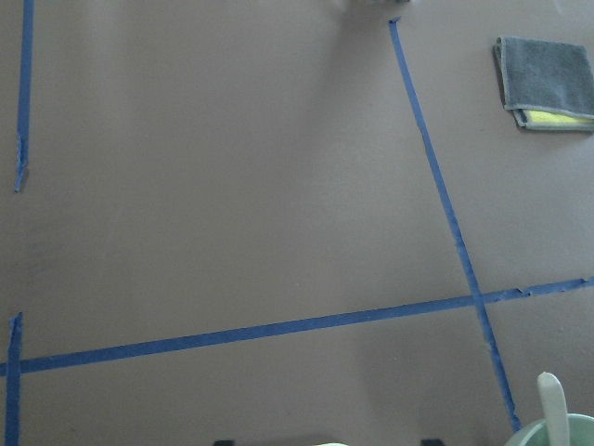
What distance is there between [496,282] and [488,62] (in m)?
0.279

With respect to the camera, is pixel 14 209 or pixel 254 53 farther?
pixel 254 53

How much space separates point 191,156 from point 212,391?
0.212 metres

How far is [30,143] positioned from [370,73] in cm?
35.3

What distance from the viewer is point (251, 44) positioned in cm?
47.2

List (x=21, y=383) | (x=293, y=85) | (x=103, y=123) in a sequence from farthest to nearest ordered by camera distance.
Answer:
(x=293, y=85) > (x=103, y=123) > (x=21, y=383)

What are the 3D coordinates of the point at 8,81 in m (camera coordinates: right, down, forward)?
(-0.271, -0.136, 0.404)

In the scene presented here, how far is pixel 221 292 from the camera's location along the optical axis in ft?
1.224

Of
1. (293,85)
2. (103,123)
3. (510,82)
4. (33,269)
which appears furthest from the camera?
(510,82)

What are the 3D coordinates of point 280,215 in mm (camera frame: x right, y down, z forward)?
(-16, -10, 408)

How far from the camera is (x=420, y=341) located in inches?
15.40

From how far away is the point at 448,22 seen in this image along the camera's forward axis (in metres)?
0.542

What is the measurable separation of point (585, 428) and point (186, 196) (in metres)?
0.386

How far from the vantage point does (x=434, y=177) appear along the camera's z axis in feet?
1.496

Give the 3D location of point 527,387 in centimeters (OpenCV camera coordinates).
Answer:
(21.1, 14.9, 39.5)

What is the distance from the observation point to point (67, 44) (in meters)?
0.429

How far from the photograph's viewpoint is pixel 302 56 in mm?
479

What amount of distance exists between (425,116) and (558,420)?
316mm

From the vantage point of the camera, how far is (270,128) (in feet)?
1.440

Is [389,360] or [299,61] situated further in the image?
[299,61]

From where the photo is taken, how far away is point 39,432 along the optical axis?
0.313 meters

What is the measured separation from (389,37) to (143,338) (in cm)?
42.6
